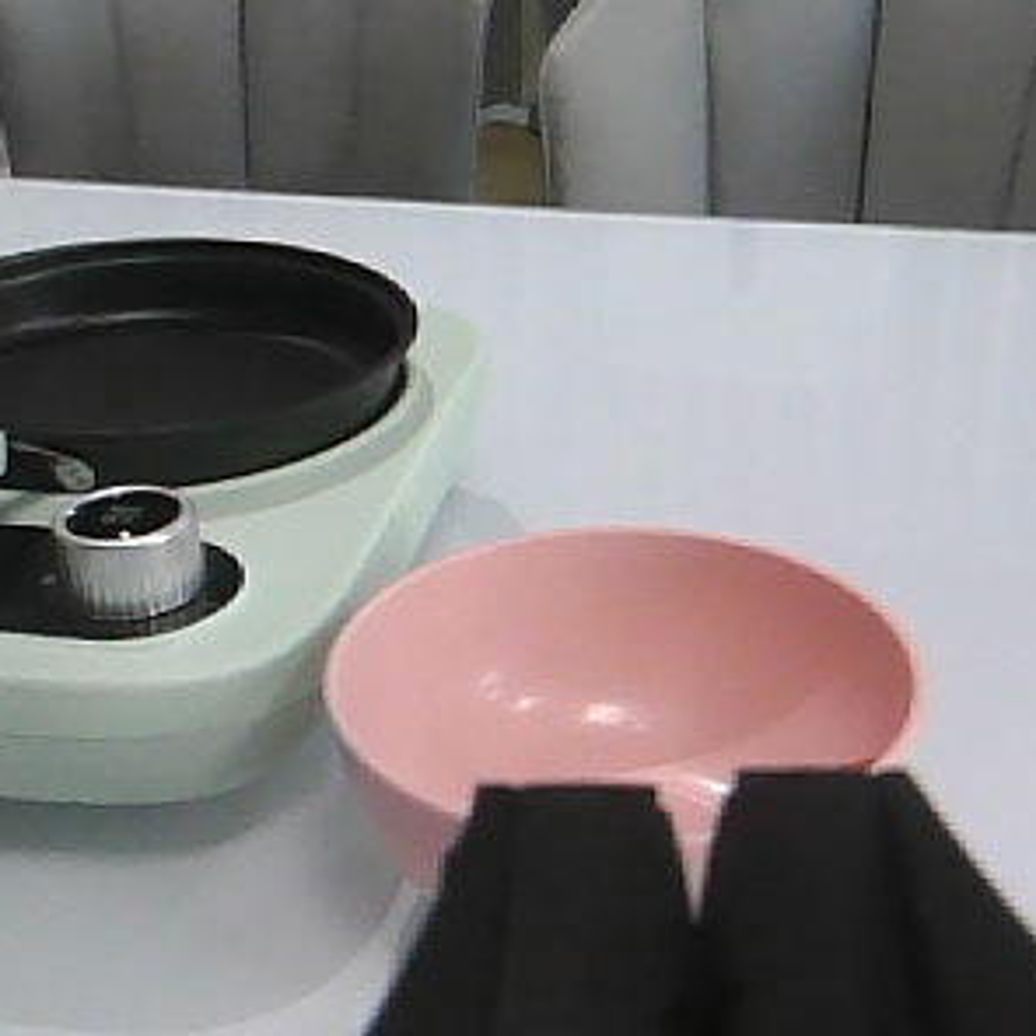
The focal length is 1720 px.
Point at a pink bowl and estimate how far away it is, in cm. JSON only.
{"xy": [659, 659], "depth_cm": 43.9}
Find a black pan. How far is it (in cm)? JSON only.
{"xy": [169, 362], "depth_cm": 55.2}
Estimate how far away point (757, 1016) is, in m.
0.091
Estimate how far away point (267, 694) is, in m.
0.389
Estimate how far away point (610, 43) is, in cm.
128.6
